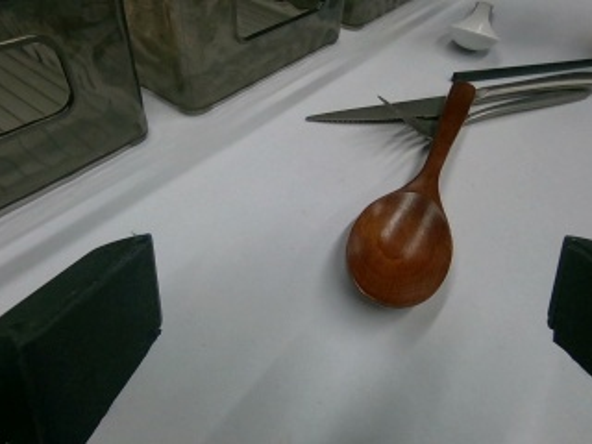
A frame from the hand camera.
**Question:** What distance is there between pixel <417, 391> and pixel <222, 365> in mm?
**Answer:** 67

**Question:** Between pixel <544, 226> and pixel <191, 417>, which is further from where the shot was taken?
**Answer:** pixel <544, 226>

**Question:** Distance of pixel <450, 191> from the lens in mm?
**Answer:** 202

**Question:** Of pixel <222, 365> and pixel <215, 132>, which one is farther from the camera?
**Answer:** pixel <215, 132>

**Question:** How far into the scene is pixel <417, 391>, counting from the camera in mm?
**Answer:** 135

